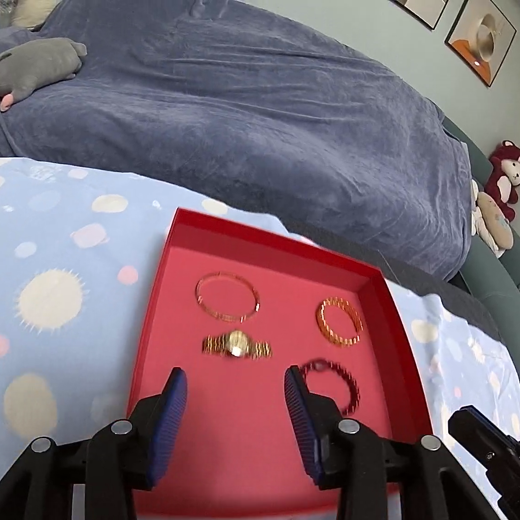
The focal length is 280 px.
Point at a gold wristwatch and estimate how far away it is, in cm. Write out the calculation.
Pixel: (234, 343)
Edges: (204, 339), (270, 348)
Size in the image = sqrt((270 - 204)^2 + (348 - 339)^2) = 67 px
Physical size ≈ 5.8 cm
Depth = focal length * physical size / size in the image = 280 * 5.8 / 67 = 24.2 cm
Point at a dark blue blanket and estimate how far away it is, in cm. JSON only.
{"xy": [232, 102], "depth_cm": 84.4}
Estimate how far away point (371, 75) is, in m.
0.925
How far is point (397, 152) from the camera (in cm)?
97.8
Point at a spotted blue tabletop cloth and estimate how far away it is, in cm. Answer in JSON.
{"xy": [9, 277], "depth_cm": 20.0}
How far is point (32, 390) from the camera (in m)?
0.157
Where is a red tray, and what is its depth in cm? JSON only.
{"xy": [234, 464], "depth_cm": 17.6}
